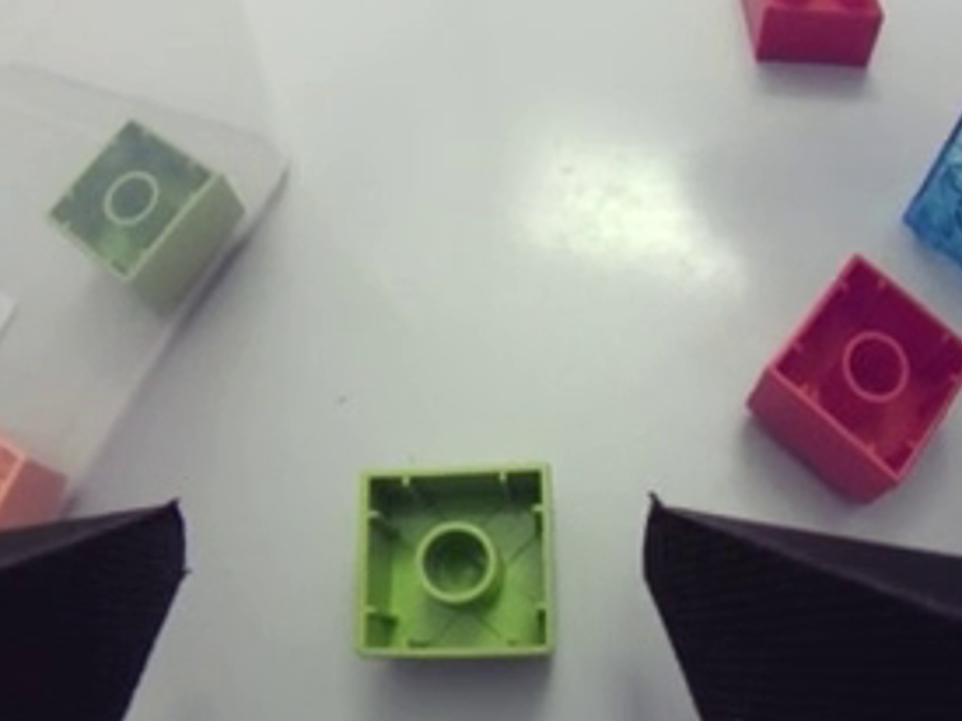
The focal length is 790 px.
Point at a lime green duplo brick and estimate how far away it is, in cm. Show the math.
Location: (456, 523)
Edges: (358, 561), (550, 561)
Span in the image = 550 − 358 = 192 px
Physical span ≈ 3.2 cm
Depth = focal length × physical span / span in the image = 790 × 3.2 / 192 = 13.2 cm
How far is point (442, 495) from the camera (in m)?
0.133
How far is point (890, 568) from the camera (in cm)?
5.8
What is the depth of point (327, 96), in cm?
19.8
